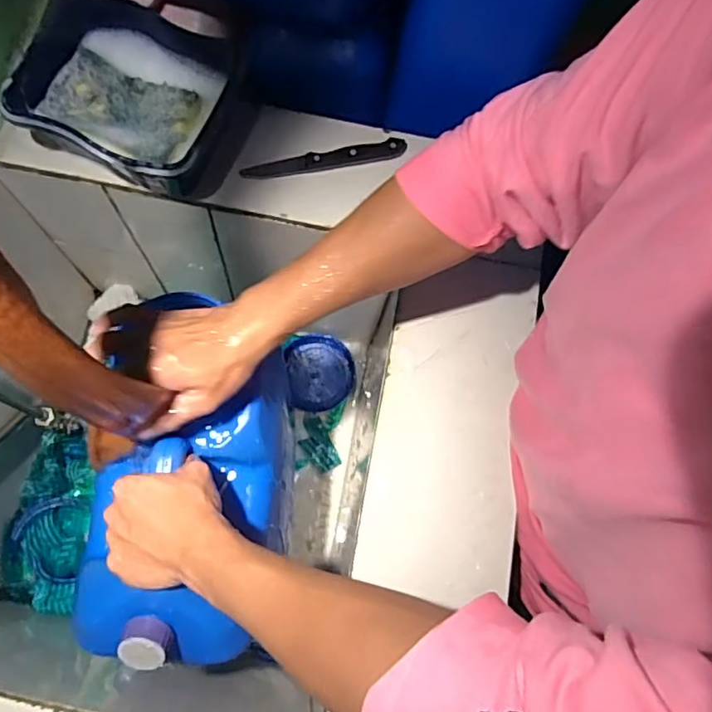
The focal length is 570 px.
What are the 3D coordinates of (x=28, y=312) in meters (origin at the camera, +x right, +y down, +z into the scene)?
(-0.154, -0.021, 0.258)

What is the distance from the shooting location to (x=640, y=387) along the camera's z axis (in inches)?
11.63

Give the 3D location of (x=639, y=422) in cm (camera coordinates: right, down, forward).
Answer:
(14.1, 3.4, 29.4)

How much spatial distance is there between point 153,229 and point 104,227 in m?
0.111

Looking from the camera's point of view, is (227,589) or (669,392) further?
(227,589)

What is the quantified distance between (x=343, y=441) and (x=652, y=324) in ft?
2.139

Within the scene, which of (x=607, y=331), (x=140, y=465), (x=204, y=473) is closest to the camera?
(x=607, y=331)

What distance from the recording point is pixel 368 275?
0.434 meters

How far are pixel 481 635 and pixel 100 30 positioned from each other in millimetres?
663

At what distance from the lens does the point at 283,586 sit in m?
0.335

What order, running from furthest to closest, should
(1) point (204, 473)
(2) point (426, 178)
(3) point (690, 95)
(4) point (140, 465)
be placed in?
1. (4) point (140, 465)
2. (1) point (204, 473)
3. (2) point (426, 178)
4. (3) point (690, 95)

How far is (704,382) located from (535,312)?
0.357 m

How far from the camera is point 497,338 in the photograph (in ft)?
1.921

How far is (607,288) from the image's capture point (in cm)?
33.0

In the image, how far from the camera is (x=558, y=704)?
0.741ft

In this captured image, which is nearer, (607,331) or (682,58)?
(682,58)

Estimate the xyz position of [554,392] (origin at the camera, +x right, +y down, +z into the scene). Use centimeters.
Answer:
(13.3, 2.5, 39.1)

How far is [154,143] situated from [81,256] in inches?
14.07

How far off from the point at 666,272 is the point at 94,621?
1.551 feet

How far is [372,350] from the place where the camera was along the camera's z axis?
952 millimetres

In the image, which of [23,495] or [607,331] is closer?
[607,331]

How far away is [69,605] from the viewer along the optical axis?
2.459 feet

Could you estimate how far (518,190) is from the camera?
373mm
